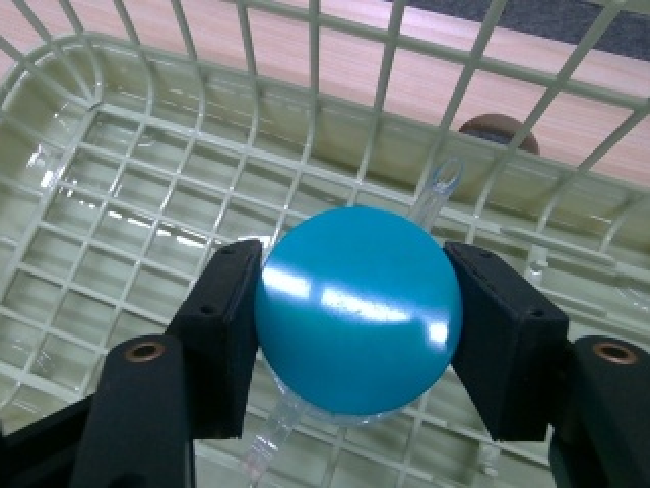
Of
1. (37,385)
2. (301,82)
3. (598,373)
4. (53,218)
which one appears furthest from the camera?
(301,82)

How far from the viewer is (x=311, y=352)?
0.07 meters

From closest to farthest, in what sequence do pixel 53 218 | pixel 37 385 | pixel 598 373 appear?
1. pixel 598 373
2. pixel 37 385
3. pixel 53 218

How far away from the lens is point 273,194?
228mm

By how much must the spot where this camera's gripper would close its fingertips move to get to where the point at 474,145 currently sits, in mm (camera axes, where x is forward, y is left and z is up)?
(85, -61, 50)

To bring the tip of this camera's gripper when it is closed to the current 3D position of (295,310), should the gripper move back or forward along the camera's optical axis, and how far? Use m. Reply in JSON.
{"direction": "back", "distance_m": 0.036}

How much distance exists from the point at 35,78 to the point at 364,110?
17.0 cm

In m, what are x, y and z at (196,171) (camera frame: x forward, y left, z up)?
(0.231, 0.068, 0.038)

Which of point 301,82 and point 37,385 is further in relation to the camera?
point 301,82

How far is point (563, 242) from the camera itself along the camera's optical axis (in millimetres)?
206

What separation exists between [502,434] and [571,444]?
1.1 cm

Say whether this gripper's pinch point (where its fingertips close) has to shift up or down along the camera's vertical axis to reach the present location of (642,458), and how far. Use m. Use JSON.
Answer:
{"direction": "down", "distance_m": 0.016}

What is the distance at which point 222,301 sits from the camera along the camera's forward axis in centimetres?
7.3

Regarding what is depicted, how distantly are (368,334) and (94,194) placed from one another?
0.663 feet

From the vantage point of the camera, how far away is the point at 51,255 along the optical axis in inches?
8.68

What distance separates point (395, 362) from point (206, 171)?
184 millimetres

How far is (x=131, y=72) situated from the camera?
0.737ft

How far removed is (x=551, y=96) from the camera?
0.16m

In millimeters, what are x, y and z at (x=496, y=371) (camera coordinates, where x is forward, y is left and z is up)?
(76, -29, -22)

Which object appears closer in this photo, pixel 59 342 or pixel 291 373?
pixel 291 373

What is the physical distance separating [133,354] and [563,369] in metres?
0.07

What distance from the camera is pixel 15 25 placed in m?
0.28

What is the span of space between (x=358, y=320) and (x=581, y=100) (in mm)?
254

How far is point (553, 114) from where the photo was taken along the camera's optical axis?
0.853 feet

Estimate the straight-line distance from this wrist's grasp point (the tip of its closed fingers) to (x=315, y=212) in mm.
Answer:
116

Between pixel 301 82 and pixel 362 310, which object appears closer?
pixel 362 310

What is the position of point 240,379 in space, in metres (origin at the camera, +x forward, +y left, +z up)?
(0.078, 0.015, -0.024)
